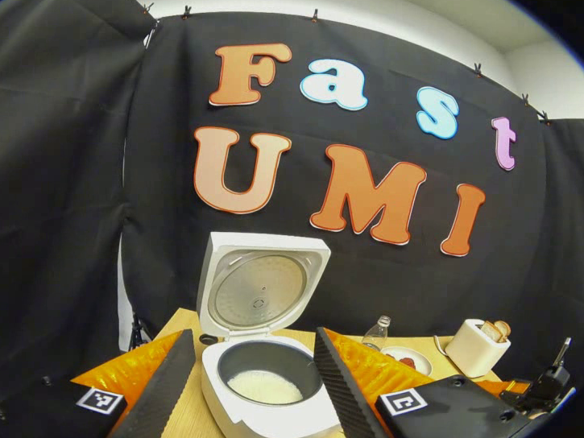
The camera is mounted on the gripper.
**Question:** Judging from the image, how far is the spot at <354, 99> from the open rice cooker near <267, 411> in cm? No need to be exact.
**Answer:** 96 cm

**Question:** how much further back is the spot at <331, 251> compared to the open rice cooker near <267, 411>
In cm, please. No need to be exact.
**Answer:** 56 cm

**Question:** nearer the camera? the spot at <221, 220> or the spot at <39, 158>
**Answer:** The spot at <39, 158>

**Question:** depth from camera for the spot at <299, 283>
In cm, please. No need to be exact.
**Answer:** 48 cm

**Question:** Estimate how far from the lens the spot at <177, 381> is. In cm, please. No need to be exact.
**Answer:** 10 cm

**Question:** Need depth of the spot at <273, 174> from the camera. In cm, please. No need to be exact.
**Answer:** 80 cm

